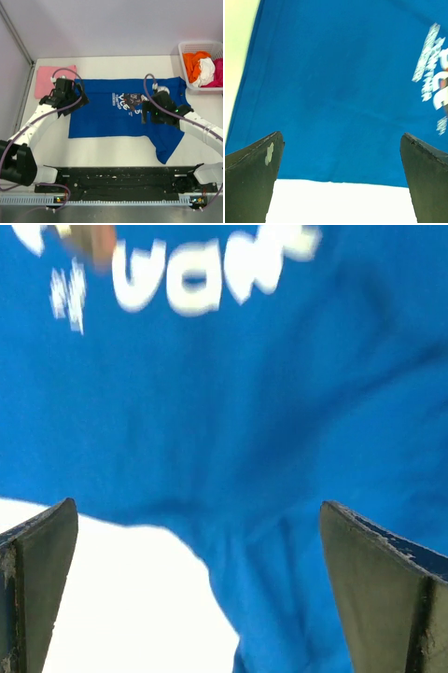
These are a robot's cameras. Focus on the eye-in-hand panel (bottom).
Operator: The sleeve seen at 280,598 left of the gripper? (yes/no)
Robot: no
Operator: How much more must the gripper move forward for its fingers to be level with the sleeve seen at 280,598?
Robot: 10 mm
